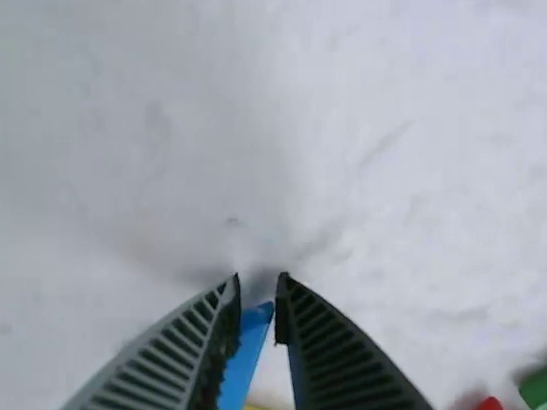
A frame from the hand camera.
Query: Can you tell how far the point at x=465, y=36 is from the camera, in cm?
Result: About 10.0 cm.
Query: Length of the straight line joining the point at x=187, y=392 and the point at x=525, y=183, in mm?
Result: I'd say 92 mm.
